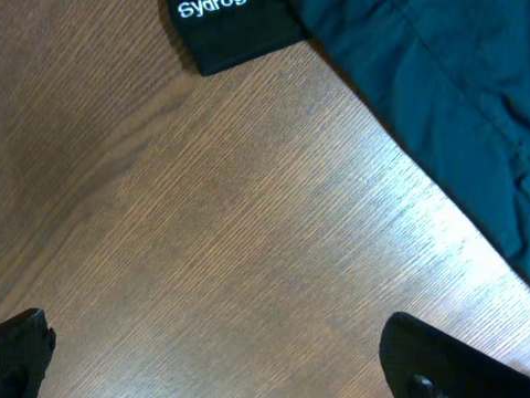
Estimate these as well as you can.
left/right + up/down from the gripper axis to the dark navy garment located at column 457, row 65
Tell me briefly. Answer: You'd move 144 millimetres right and 55 millimetres up.
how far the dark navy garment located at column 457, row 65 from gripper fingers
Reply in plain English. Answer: About 219 millimetres from the dark navy garment located at column 457, row 65.
